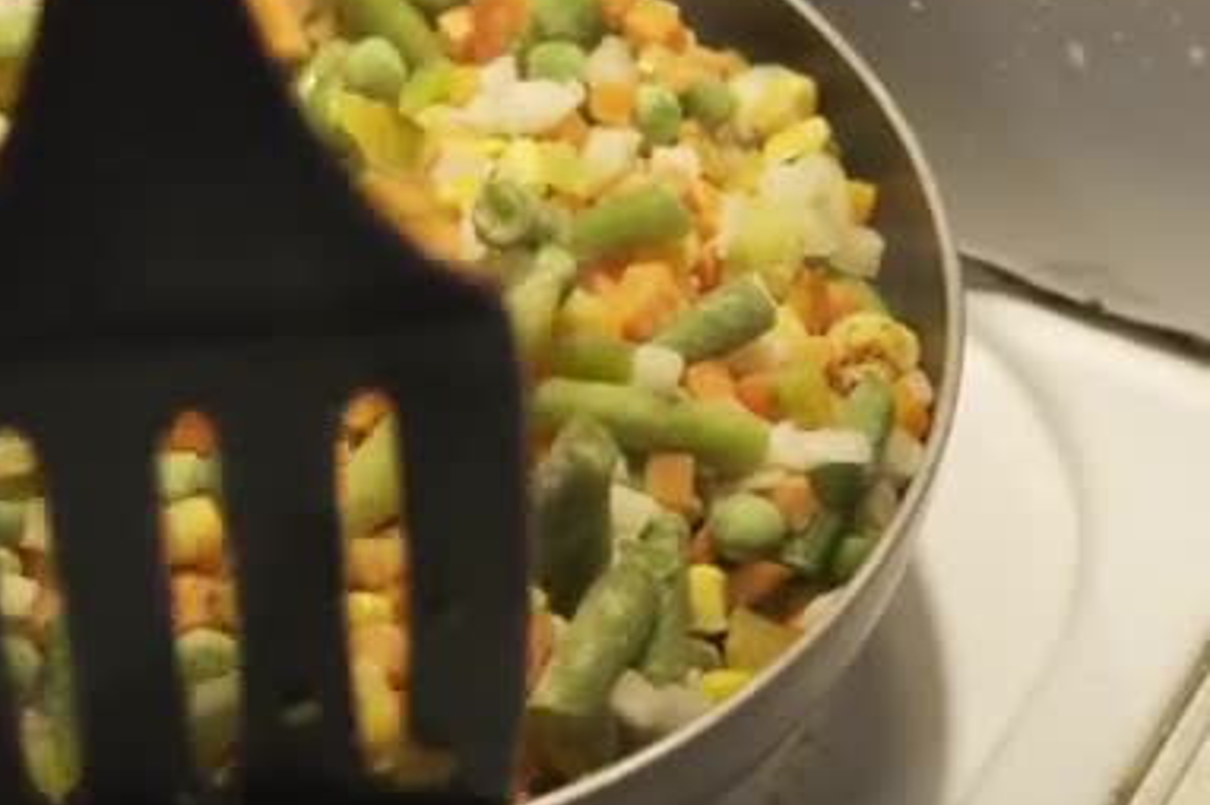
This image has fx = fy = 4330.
Using depth, how far is the green bean @ x=660, y=423 from the surface at x=1065, y=144? About 0.119 m
I'd like the distance from the camera to the surface at x=590, y=559. About 0.656 m
Need depth of the green bean @ x=660, y=423 from the camera. About 0.672 m
